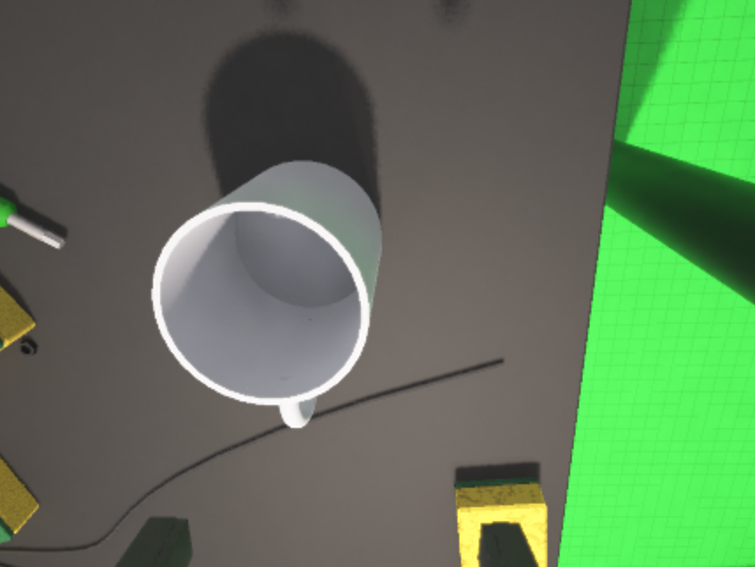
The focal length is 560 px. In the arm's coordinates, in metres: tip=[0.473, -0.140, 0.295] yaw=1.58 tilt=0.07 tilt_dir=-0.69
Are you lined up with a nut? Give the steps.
Nut: pixel (25, 351)
Going straight down, the gripper lands at: (381, 254)
Error right in the picture ≈ -0.235 m
Error up in the picture ≈ -0.070 m
Picture right, in the arm's axes = (cos(yaw), sin(yaw)) = (cos(1.58), sin(1.58)) = (-0.009, 1.000)
Picture up, in the arm's axes = (-sin(yaw), cos(yaw)) = (-1.000, -0.009)
Move = error right · picture right + error up · picture up = -0.235 · (-0.009, 1.000) + (-0.070) · (-1.000, -0.009) = (0.072, -0.234) m
New position = tip + move = (0.473, -0.140) + (0.072, -0.234) = (0.545, -0.374) m
Distance to move = √(0.072² + (-0.234)²) = 0.245 m
Lined up (within 0.02 m)? 0.245 ≥ 0.02, so no
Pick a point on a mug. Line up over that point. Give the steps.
Mug: pixel (273, 287)
Going straight down, the gripper lands at: (381, 254)
Error right in the picture ≈ -0.065 m
Error up in the picture ≈ -0.020 m
Picture right, in the arm's axes = (cos(yaw), sin(yaw)) = (cos(1.58), sin(1.58)) = (-0.009, 1.000)
Picture up, in the arm's axes = (-sin(yaw), cos(yaw)) = (-1.000, -0.009)
Move = error right · picture right + error up · picture up = -0.065 · (-0.009, 1.000) + (-0.020) · (-1.000, -0.009) = (0.021, -0.065) m
New position = tip + move = (0.473, -0.140) + (0.021, -0.065) = (0.494, -0.205) m
Distance to move = √(0.021² + (-0.065)²) = 0.068 m
Lined up before the move (within 0.02 m)? 0.068 ≥ 0.02, so no
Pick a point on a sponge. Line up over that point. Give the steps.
Sponge: pixel (497, 506)
Going straight down, the gripper lands at: (381, 254)
Error right in the picture ≈ 0.080 m
Error up in the picture ≈ -0.163 m
Picture right, in the arm's axes = (cos(yaw), sin(yaw)) = (cos(1.58), sin(1.58)) = (-0.009, 1.000)
Picture up, in the arm's axes = (-sin(yaw), cos(yaw)) = (-1.000, -0.009)
Move = error right · picture right + error up · picture up = 0.080 · (-0.009, 1.000) + (-0.163) · (-1.000, -0.009) = (0.162, 0.081) m
New position = tip + move = (0.473, -0.140) + (0.162, 0.081) = (0.635, -0.059) m
Distance to move = √(0.162² + 0.081²) = 0.181 m
Lined up before the move (within 0.02 m)? 0.181 ≥ 0.02, so no
